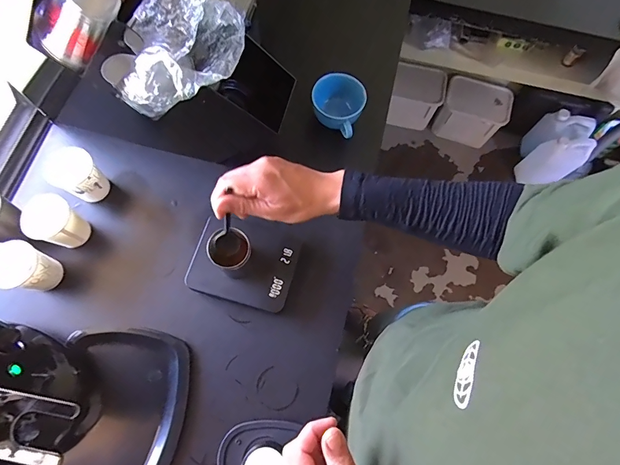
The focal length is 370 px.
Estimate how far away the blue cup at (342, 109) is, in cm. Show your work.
Endpoints: (348, 74), (326, 127)
Real size: about 10.4 cm
Size in pixels = sqrt((348 - 326)^2 + (127 - 74)^2) = 57 px
Distance from the camera = focal length * real size / size in pixels = 370 * 10.4 / 57 = 67.5 cm
